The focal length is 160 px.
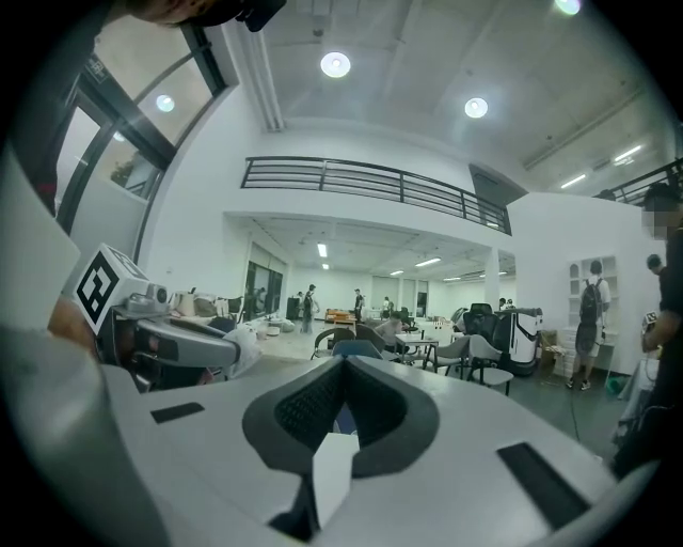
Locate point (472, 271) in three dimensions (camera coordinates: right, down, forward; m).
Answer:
(5.768, -0.139, 6.152)

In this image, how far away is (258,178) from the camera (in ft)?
9.356

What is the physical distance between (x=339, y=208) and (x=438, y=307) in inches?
278.84

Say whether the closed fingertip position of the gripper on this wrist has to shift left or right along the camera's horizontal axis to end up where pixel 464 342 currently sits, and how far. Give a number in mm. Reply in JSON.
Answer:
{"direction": "right", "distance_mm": 1432}

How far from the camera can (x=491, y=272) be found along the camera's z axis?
116.01 inches

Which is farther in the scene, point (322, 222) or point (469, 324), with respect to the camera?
point (322, 222)

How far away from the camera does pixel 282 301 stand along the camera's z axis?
6680 millimetres

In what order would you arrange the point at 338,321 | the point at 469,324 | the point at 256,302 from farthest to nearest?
the point at 338,321 > the point at 256,302 > the point at 469,324

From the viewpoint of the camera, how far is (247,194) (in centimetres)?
260.2

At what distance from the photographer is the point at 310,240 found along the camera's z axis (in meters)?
4.622

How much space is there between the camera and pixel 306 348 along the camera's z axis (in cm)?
388.4

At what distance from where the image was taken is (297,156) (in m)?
2.936

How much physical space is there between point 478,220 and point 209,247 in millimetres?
5996

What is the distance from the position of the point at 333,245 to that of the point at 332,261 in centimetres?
174.2

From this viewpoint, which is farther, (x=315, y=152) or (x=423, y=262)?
(x=423, y=262)

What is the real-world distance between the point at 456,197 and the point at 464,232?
1.044m

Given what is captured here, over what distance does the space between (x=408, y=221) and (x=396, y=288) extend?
500.0cm

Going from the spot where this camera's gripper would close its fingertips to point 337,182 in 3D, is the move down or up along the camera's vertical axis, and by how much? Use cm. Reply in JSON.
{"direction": "up", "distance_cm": 190.9}

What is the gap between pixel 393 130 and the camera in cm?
324.4

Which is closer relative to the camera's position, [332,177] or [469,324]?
[469,324]

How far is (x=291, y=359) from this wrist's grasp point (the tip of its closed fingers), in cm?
360.0

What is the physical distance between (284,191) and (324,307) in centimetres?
520.2

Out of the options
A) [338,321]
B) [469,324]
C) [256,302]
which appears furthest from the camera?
[338,321]

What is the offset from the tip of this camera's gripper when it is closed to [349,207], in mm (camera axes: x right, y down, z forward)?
(106, -1235, 2610)

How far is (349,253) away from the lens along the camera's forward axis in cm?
551.8

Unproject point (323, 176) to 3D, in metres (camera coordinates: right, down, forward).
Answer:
(-0.397, -1.950, 2.910)

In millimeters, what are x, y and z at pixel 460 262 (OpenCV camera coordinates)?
(4258, -464, 5151)
